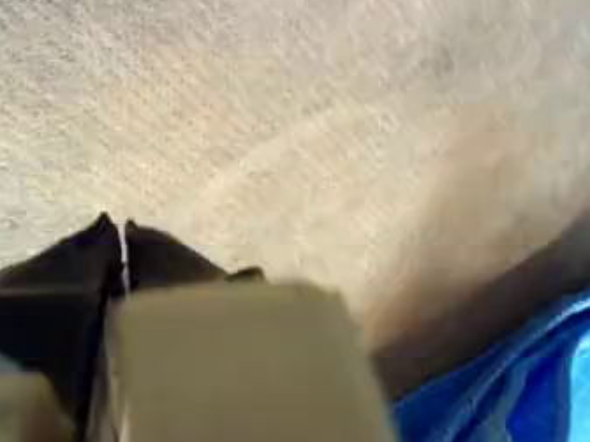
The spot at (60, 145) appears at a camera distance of 10.0 cm.
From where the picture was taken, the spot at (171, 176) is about 11.3 cm away.
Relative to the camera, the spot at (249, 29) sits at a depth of 11.4 cm.
